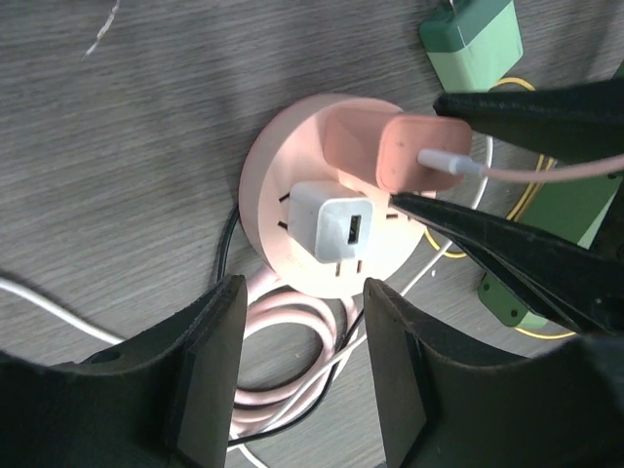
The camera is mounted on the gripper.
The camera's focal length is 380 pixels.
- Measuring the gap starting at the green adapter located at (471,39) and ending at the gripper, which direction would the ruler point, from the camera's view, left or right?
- left
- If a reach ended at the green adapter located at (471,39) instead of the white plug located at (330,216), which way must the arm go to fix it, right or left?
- left
